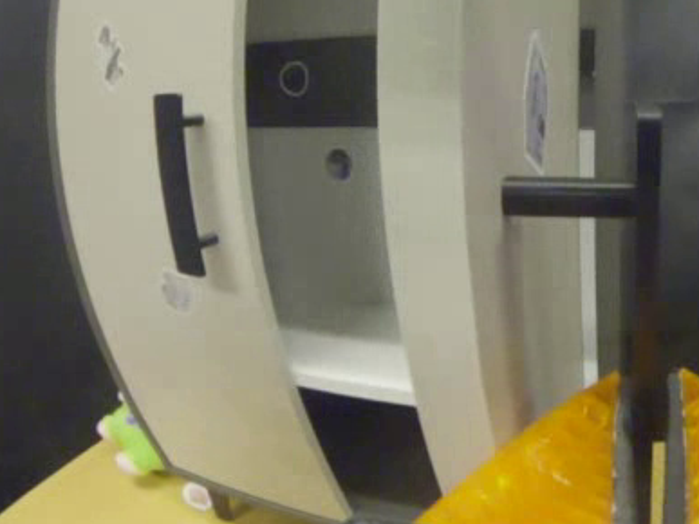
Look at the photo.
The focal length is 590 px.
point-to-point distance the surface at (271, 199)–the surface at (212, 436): 0.120 meters
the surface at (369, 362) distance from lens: 0.177 meters
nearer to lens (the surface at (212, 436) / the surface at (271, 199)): The surface at (212, 436)
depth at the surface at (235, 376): 0.168 meters
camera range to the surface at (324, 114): 0.235 meters
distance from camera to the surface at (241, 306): 0.154 meters
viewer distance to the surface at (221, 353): 0.165 meters
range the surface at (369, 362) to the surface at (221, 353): 0.045 meters
